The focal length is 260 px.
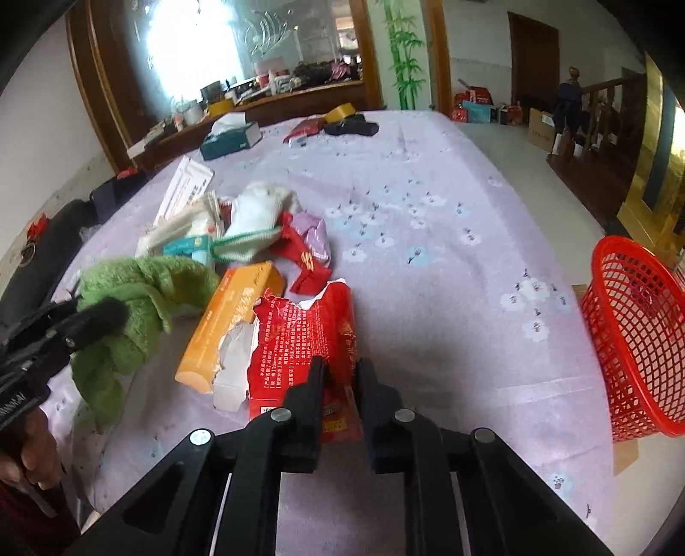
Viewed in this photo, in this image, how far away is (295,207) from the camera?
0.725 feet

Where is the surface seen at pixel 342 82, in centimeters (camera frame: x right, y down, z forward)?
(1.6, -73.7, 68.6)

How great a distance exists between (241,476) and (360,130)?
55.6cm

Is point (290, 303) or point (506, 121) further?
point (506, 121)

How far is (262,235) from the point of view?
0.184 meters

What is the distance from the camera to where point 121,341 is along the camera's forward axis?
4.58 inches

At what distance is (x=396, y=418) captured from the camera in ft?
0.245

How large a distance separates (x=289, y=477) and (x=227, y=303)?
11.7cm

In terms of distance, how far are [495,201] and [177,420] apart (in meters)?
0.366

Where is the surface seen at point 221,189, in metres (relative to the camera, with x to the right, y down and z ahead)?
(-0.202, -0.184, 0.398)

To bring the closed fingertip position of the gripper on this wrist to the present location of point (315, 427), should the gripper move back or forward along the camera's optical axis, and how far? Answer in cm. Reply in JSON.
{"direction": "back", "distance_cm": 5.7}

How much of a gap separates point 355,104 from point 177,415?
3.193 ft

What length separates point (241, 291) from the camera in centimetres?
17.4

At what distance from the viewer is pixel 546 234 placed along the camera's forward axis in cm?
123.9

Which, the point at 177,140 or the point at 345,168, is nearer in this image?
the point at 345,168

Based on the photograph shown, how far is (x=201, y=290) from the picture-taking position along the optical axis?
17.7cm

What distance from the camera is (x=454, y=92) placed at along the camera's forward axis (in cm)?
276.3

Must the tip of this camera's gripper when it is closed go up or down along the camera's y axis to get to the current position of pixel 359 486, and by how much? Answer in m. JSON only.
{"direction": "down", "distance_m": 0.062}

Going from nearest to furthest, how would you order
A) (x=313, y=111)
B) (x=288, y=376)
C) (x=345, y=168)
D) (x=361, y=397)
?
1. (x=361, y=397)
2. (x=288, y=376)
3. (x=345, y=168)
4. (x=313, y=111)

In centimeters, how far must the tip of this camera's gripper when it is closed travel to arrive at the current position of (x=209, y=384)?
7.7

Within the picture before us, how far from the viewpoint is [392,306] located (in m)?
0.183

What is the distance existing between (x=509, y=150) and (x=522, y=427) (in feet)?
10.189

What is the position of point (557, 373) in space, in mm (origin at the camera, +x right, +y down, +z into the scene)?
(138, 49, 117)

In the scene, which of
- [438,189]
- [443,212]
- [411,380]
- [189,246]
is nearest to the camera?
[411,380]

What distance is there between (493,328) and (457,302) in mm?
33

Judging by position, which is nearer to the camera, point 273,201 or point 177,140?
point 273,201

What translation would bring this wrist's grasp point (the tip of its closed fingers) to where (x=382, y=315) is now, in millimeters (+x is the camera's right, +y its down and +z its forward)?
(30, -23, 51)
